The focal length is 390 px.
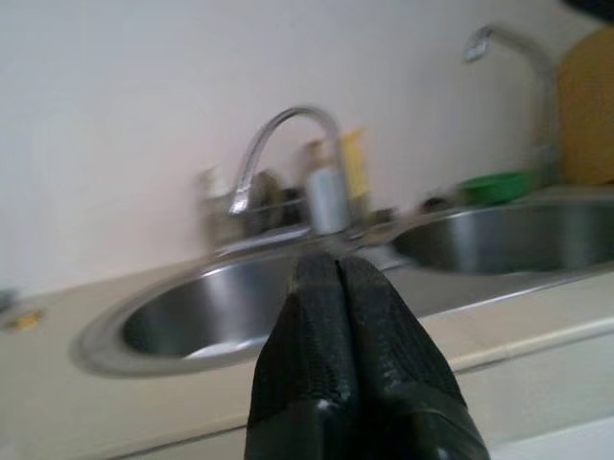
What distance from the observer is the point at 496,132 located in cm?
85.7

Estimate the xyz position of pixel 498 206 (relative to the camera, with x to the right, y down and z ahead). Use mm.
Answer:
(376, -43, 768)

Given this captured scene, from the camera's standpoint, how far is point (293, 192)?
2.586ft

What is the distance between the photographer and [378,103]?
818 millimetres

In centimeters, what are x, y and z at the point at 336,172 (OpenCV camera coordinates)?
(5.2, -10.8, 76.0)

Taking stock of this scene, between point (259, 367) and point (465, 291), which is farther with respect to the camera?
point (465, 291)

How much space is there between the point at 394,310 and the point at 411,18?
89.2 centimetres

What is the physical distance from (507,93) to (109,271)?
93.5cm

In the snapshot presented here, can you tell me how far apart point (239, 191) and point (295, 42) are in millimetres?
405

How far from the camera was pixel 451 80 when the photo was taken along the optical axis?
0.831 m

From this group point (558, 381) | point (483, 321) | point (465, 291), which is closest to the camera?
point (558, 381)

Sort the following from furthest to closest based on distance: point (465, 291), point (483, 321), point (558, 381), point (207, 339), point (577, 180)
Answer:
point (577, 180) → point (207, 339) → point (465, 291) → point (483, 321) → point (558, 381)

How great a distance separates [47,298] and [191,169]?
380 millimetres

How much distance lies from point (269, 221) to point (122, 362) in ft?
1.314

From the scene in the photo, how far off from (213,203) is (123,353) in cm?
37.0

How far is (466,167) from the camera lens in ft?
2.820

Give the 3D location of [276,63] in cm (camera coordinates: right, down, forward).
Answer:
(-6.7, -33.7, 79.2)

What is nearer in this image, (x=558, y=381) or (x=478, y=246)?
(x=558, y=381)

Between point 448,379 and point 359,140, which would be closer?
point 448,379

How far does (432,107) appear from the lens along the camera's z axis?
2.733ft

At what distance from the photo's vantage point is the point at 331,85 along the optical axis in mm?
804

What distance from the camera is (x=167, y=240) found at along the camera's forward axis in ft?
2.637

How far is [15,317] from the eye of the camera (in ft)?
2.188
